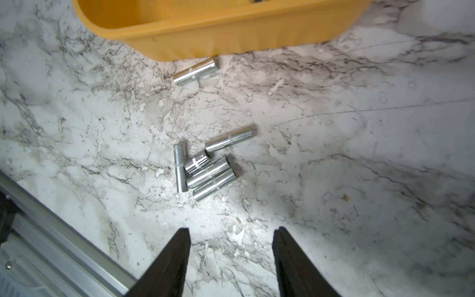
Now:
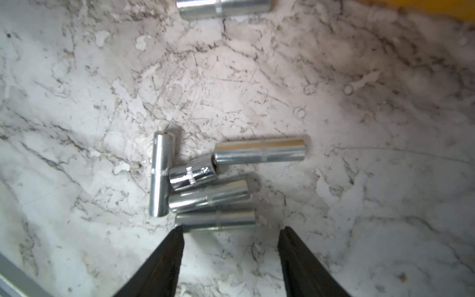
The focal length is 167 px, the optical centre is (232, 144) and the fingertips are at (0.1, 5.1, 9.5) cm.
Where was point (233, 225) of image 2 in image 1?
[225, 186]
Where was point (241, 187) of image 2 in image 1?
[224, 162]
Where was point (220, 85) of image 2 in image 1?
[203, 111]
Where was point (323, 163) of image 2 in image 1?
[269, 137]
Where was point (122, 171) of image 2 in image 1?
[160, 174]
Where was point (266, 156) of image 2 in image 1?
[232, 140]
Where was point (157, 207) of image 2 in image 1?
[181, 187]
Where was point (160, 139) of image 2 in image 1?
[176, 147]
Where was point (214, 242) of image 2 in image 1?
[219, 205]
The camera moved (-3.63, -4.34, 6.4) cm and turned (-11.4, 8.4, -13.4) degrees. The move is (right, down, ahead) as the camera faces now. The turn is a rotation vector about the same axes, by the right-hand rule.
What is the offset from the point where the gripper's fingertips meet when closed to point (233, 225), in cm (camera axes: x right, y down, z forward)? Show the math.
Same point in image 1: (225, 186)
Lens distortion: small
Corrected for the turn = (225, 186) rotated by (11.4, -8.4, 13.4) degrees = (195, 147)
Disparity in y = 147 − 225 = -78 px
Pixels from centre = 147 − 144 = 3 px
Depth = (focal length × move down − pixels from centre × move ahead) ÷ disparity = (167 × (-4.34) − 3 × 6.4) ÷ (-78) = (-724.78 − 19.2) ÷ (-78) = -743.98 ÷ (-78) = 9.5 cm
Right of the camera ≈ 0.1 cm
Down from the camera ≈ 4.3 cm
From the fingertips = (right, down, depth) − fingertips = (0.1, 4.3, 9.5) − (0.1, 5.1, 9.5) = (0.0, -0.8, 0.0) cm
If I closed now, would that point be between the fingertips? yes
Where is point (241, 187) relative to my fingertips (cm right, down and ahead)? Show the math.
Same point in image 1: (224, 162)
Lens distortion: small
Corrected for the turn = (224, 162) rotated by (11.4, -8.4, 13.4) degrees = (199, 124)
Disparity in y = 124 − 187 = -63 px
Pixels from centre = 124 − 144 = -20 px
Depth = (focal length × move down − pixels from centre × move ahead) ÷ disparity = (167 × (-4.34) − (-20) × 6.4) ÷ (-63) = (-724.78 − (-128)) ÷ (-63) = -596.78 ÷ (-63) = 9.5 cm
Right of the camera = (x − centre x) × depth ÷ focal length = (241 − 232) × 9.5 ÷ 167 = 0.5 cm
Down from the camera = (y − centre y) × depth ÷ focal length = (187 − 144) × 9.5 ÷ 167 = 2.4 cm
From the fingertips = (right, down, depth) − fingertips = (0.5, 2.4, 9.5) − (0.1, 5.1, 9.5) = (0.4, -2.7, 0.0) cm
If I closed now, would that point be between the fingertips? no
